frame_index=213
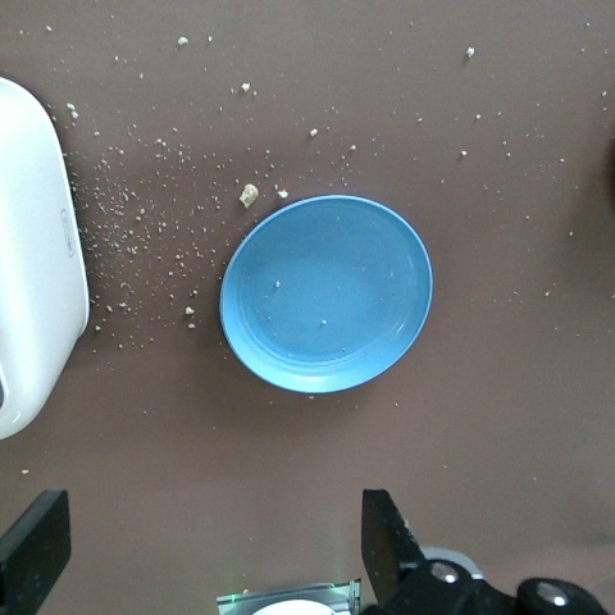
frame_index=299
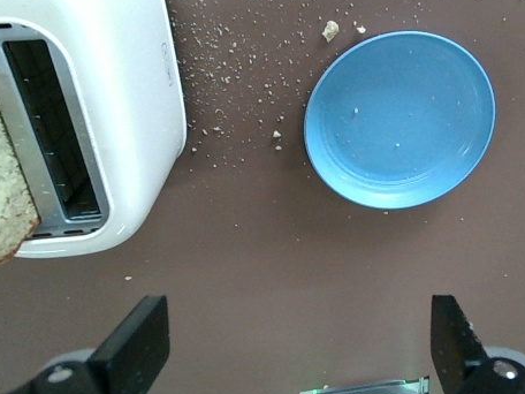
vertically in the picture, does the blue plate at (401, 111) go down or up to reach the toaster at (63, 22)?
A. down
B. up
B.
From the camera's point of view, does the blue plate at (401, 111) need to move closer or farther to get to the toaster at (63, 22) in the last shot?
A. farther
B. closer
B.
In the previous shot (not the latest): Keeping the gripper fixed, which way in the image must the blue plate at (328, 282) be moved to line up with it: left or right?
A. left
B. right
A.
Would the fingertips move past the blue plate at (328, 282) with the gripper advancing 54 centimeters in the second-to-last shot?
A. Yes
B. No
A.
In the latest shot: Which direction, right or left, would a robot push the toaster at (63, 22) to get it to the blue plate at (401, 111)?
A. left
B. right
B.
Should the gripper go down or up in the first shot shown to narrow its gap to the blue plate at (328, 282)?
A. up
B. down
A.
